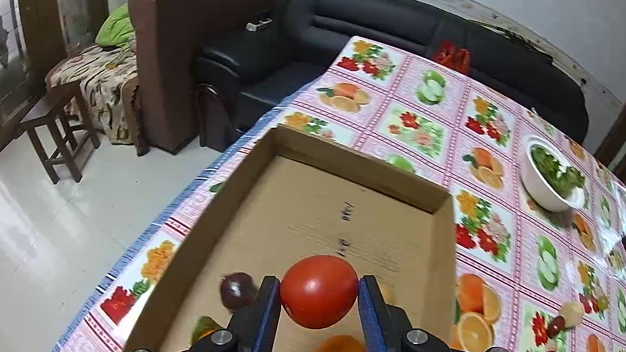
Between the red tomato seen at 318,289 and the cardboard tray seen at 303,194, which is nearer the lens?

red tomato

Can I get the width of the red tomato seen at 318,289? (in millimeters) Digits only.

31

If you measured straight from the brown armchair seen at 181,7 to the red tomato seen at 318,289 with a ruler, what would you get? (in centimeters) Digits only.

124.7

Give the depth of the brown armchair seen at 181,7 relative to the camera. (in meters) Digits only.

0.820

